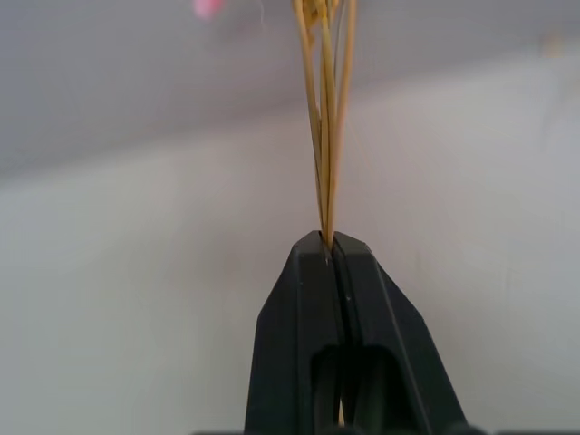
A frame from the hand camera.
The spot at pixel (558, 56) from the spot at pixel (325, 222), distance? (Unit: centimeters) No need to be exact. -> 15 centimeters
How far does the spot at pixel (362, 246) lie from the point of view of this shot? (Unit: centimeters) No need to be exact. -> 8 centimeters
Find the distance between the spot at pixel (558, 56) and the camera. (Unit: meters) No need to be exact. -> 0.16 meters
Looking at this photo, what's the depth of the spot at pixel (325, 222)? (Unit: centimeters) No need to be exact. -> 9 centimeters
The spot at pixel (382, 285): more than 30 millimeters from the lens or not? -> yes
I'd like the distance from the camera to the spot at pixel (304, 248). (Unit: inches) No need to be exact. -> 3 inches
